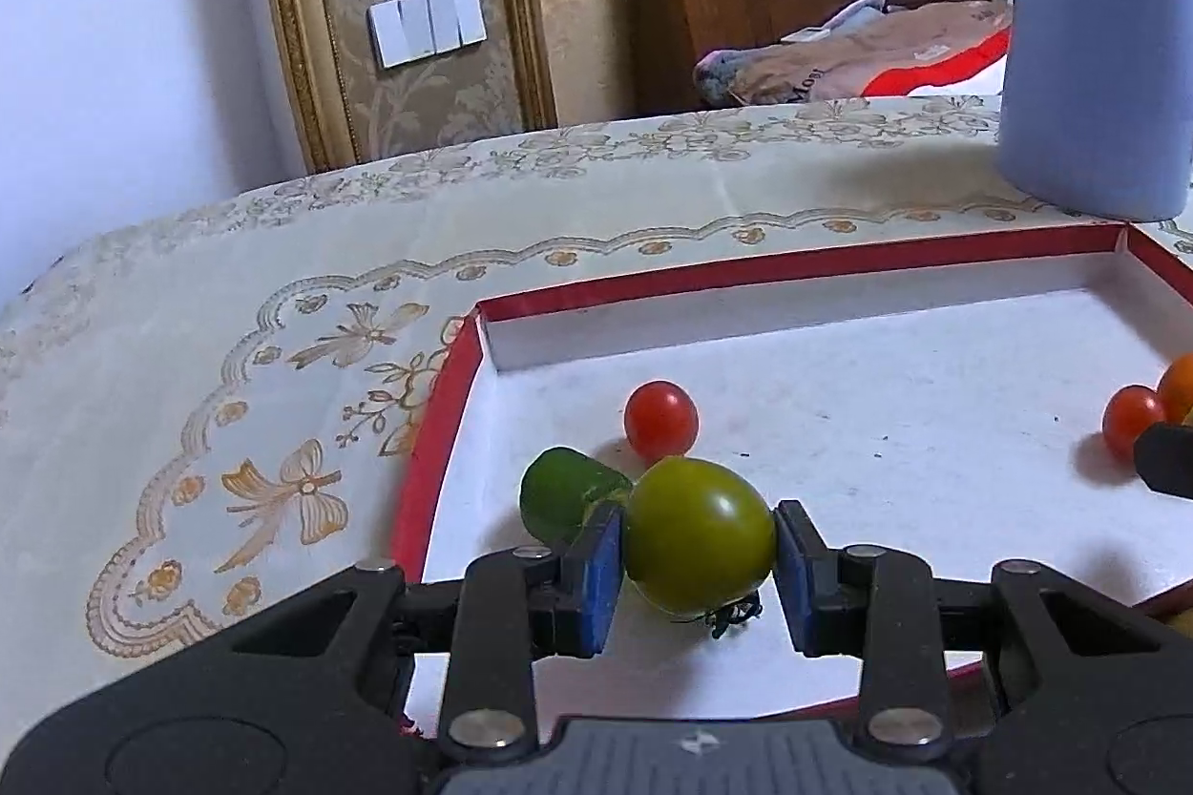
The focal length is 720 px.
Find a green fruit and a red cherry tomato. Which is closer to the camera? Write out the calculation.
Green fruit: pixel (696, 523), depth ≈ 13.4 cm
Red cherry tomato: pixel (659, 411), depth ≈ 23.7 cm
Comparison: 13.4 < 23.7
Closer: green fruit
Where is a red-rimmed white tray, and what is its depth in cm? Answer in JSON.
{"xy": [924, 389], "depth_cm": 26.9}
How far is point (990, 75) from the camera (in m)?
1.23
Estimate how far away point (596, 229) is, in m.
0.42
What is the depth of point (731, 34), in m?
1.20
